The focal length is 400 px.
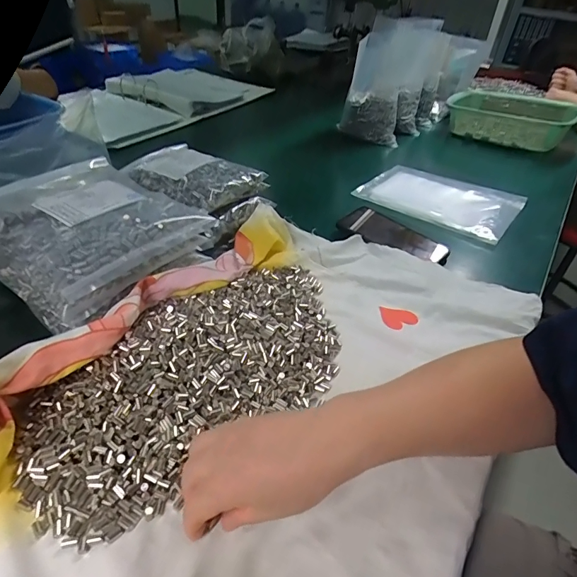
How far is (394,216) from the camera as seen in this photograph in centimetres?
70.7

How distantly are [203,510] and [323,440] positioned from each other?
9.1 cm

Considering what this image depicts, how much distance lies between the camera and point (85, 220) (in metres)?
0.421

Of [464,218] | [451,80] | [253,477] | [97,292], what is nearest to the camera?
[253,477]

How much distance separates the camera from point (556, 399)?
277mm

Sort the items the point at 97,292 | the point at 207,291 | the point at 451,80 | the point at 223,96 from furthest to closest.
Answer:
1. the point at 223,96
2. the point at 451,80
3. the point at 207,291
4. the point at 97,292

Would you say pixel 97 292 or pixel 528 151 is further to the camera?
pixel 528 151

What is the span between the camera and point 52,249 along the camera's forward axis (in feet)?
1.282

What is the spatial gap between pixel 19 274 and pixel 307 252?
349mm

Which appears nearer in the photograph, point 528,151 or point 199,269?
point 199,269

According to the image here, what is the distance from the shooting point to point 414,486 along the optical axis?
0.339 metres

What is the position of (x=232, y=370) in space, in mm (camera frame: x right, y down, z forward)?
(-54, 80, 396)

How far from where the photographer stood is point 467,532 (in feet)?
1.007

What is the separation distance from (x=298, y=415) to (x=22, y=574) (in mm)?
213

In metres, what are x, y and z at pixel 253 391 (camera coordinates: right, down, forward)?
(-0.034, 0.099, 0.387)

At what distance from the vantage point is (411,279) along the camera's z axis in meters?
0.542

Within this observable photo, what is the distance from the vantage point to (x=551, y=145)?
91.8 centimetres

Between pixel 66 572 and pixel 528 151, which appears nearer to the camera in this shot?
pixel 66 572

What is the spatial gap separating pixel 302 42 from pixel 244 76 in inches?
36.46

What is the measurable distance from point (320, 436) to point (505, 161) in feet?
3.148

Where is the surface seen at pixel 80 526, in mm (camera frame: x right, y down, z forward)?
(-152, 175, 296)

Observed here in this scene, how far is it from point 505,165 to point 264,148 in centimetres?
65.3

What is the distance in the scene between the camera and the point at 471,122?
991mm
